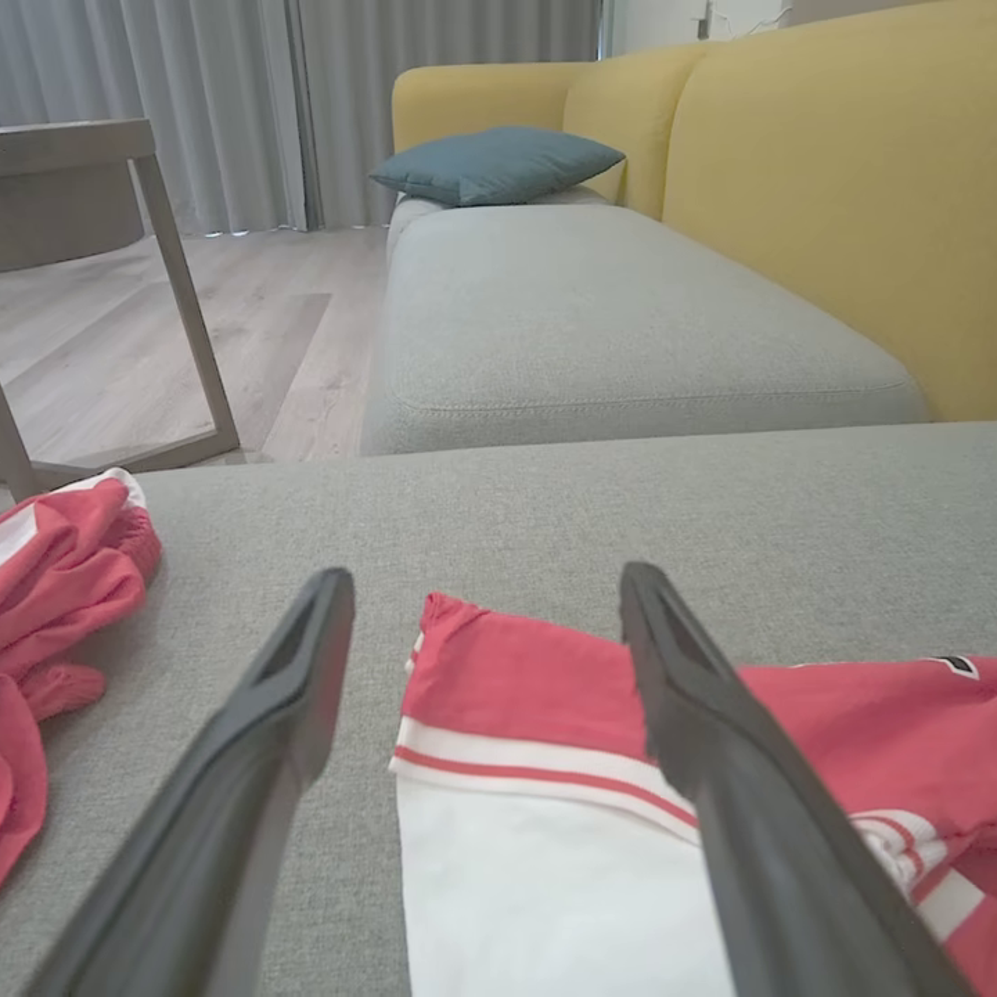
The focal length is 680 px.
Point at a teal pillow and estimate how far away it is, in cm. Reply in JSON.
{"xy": [504, 164], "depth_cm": 157.1}
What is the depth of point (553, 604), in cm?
30.5
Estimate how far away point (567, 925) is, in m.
0.19
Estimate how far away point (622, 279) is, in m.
0.86
